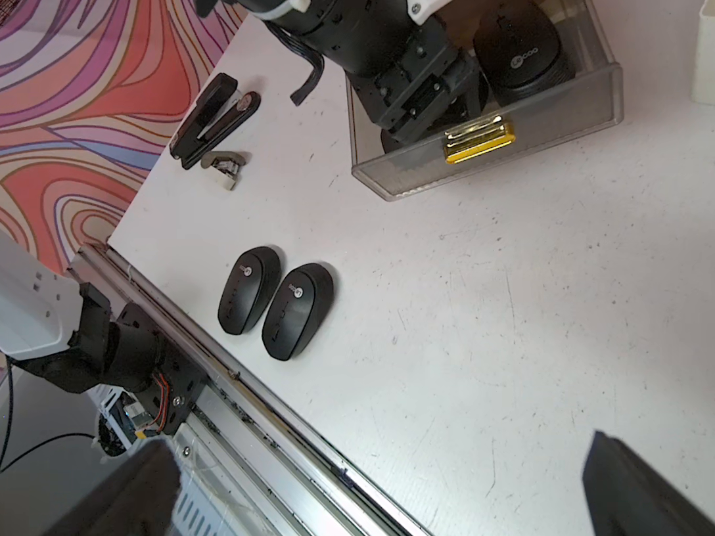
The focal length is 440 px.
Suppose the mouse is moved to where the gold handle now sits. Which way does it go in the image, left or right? right
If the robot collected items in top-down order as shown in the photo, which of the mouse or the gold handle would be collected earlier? the gold handle
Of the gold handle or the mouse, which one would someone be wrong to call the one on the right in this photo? the mouse
